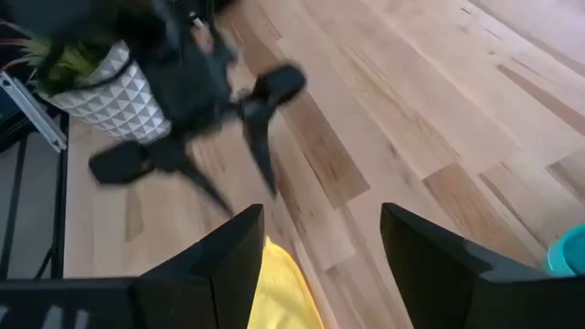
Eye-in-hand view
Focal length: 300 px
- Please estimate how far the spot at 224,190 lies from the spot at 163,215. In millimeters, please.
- 91 mm
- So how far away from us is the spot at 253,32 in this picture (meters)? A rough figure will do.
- 0.49 m
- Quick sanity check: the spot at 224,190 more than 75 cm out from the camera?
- Nope
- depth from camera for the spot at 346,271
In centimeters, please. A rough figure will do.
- 28 cm
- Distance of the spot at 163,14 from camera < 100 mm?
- Nope
